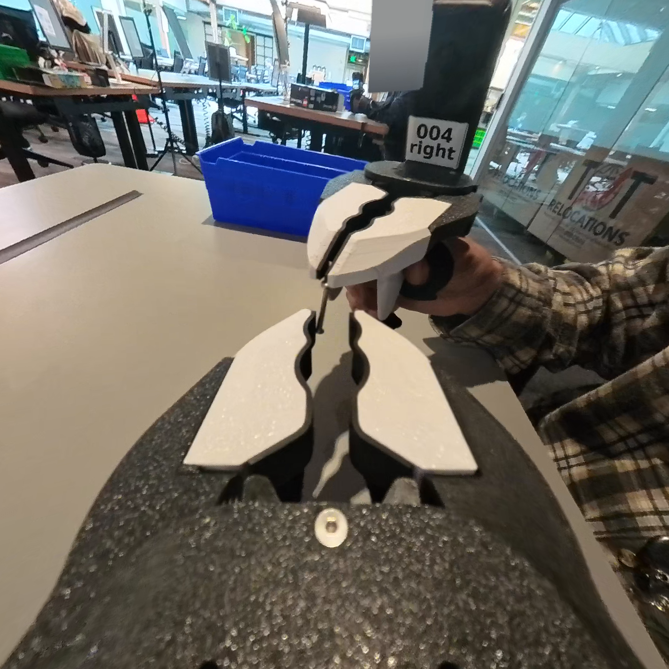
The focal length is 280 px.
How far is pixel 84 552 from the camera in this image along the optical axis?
49 mm

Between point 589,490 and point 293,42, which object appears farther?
point 293,42

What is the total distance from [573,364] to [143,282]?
530 mm

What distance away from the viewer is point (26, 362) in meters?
0.231

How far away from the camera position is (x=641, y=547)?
0.221m

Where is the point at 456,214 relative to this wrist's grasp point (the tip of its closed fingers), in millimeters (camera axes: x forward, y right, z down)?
(2, 64, -52)

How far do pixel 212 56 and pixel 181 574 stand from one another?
432.3 cm

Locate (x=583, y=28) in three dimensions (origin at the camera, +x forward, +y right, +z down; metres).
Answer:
(2.331, 2.068, -2.545)

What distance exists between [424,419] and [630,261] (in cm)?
41.8

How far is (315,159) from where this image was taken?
594 mm

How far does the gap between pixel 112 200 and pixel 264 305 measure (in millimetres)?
400

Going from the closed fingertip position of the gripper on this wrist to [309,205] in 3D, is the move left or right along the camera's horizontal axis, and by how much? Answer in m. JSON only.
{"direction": "left", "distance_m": 0.041}

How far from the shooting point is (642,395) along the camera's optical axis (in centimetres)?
26.2

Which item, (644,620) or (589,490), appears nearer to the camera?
(644,620)

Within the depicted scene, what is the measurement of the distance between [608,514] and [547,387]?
1.479 ft

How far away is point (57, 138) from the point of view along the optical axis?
10.501ft

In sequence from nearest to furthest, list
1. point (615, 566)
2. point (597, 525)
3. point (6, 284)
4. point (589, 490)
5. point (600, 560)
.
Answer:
point (600, 560) → point (615, 566) → point (597, 525) → point (589, 490) → point (6, 284)

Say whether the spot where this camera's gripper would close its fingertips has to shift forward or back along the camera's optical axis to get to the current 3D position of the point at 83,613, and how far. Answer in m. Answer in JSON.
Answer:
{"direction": "back", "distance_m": 0.102}

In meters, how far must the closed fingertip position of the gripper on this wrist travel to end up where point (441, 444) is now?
0.088

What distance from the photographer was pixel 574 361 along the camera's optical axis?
338 mm

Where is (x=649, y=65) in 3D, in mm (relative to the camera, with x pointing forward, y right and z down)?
(1791, 2009, -1717)

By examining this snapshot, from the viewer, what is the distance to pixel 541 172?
2.669 metres

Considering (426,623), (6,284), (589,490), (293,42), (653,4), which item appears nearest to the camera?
(426,623)

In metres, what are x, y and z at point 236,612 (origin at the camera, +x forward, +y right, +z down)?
(0.040, -0.014, 0.040)

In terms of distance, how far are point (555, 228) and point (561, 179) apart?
1.364 feet

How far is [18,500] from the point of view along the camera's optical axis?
0.537ft

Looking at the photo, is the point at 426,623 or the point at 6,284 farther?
the point at 6,284
